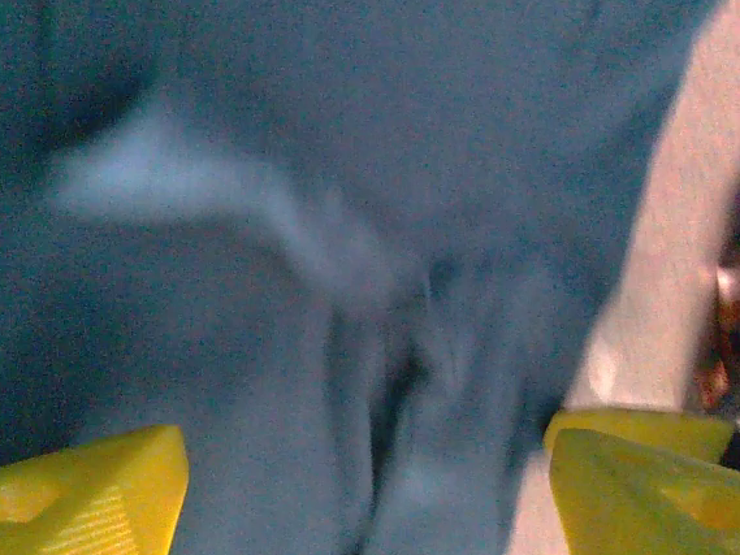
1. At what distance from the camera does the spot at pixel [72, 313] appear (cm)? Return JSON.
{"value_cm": 9.3}
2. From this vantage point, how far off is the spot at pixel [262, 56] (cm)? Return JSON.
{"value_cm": 10.3}
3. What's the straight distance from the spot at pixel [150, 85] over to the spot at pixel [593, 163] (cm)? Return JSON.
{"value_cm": 16.8}
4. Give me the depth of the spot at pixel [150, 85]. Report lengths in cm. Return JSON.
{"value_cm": 9.1}
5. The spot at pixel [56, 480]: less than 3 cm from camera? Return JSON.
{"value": false}
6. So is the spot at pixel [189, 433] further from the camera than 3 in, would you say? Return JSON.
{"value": true}
